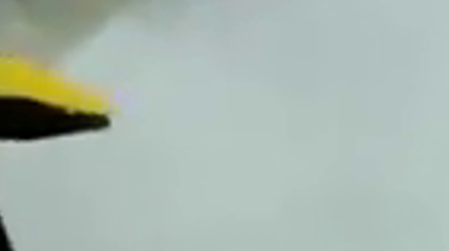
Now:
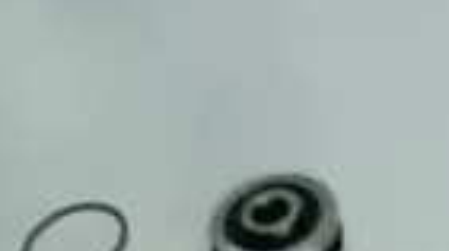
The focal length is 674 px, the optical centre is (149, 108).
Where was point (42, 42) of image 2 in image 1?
[250, 169]
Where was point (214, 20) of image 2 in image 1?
out of view
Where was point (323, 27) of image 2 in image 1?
out of view
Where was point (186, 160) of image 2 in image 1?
out of view
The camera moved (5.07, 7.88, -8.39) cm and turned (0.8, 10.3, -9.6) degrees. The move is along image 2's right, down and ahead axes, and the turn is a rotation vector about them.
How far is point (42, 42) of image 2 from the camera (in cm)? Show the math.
Match in image 1: (250, 169)
Lens distortion: small
With the camera's turn undone = (250, 169) rotated by (-0.8, -10.3, 9.6) degrees = (116, 184)
Parallax in y = 184 - 42 = 142 px
Pixels from centre = 184 - 108 = 76 px
Depth = (focal length * move down - pixels from centre * move ahead) / parallax = (674 * 7.88 - 76 * (-8.39)) / 142 = (5311.12 - (-637.64)) / 142 = 5948.76 / 142 = 41.9 cm
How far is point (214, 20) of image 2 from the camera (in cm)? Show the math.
Match in image 1: out of view, so can't triangulate
Estimated depth: about 36.7 cm
